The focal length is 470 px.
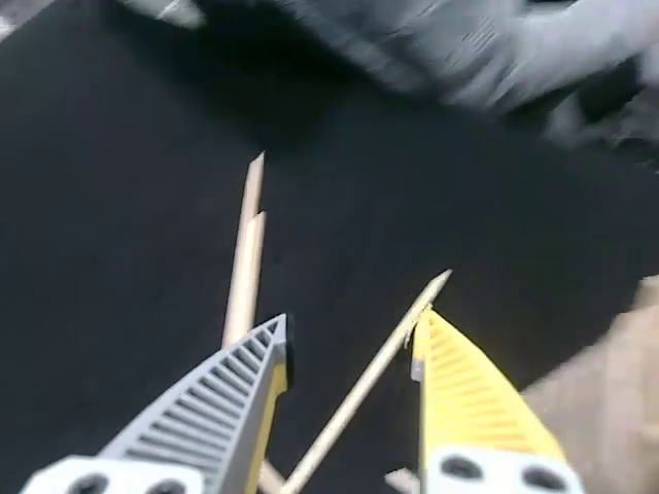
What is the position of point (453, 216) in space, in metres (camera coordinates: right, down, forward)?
(0.104, -0.019, 0.361)

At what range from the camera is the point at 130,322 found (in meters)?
0.311

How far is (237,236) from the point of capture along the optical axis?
34.6cm

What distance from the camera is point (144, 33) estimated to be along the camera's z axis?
1.469 feet

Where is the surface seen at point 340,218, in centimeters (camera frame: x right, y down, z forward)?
(1.7, -1.7, 35.6)

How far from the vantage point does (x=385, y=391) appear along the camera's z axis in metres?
0.294

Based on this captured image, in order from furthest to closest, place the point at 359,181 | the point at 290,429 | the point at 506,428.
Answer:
the point at 359,181 → the point at 290,429 → the point at 506,428

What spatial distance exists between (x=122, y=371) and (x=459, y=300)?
228mm

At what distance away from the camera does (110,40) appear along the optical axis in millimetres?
443

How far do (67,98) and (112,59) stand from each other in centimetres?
5.8

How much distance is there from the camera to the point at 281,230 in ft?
1.146

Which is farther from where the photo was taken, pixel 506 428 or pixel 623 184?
pixel 623 184

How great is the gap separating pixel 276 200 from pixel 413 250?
0.364 feet

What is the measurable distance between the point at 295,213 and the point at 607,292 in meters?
0.231

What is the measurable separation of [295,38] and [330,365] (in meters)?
0.293

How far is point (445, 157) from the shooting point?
39.0 centimetres

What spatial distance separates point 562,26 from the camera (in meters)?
0.399

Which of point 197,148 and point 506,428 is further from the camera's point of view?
point 197,148

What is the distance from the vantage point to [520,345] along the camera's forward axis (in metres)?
0.313

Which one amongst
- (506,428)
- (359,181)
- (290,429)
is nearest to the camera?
(506,428)

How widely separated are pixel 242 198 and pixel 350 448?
194mm

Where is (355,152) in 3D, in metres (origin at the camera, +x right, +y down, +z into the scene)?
(0.031, -0.074, 0.389)

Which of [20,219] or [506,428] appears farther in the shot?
[20,219]
